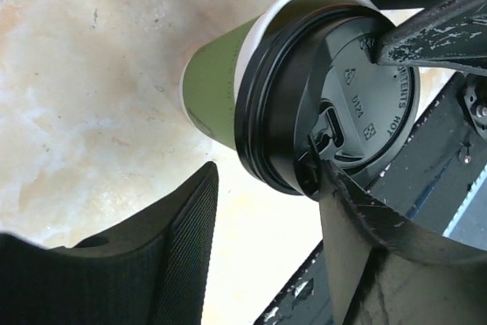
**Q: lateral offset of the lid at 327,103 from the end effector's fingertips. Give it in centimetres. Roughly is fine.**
right: 2

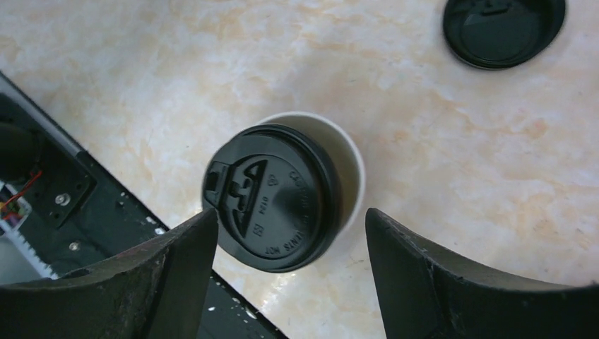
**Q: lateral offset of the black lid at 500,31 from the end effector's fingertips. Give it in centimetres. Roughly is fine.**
right: 18

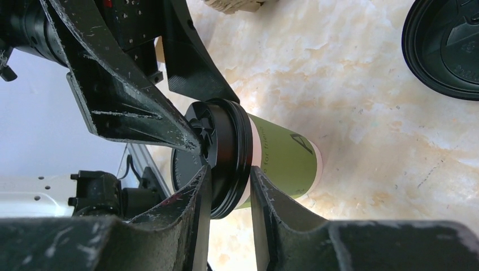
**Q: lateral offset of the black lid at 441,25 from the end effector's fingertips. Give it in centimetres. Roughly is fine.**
right: 14

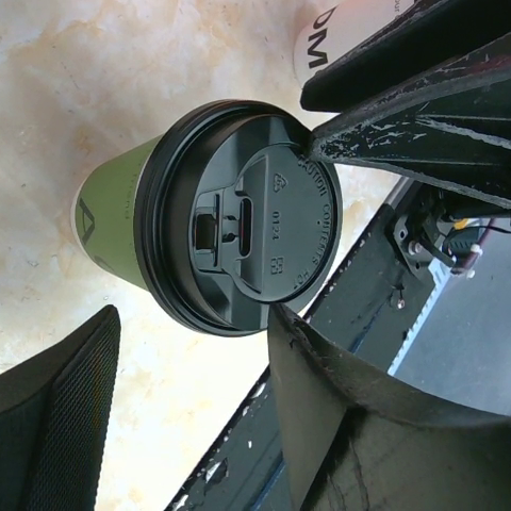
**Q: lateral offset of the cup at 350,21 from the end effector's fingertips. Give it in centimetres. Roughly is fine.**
right: 10

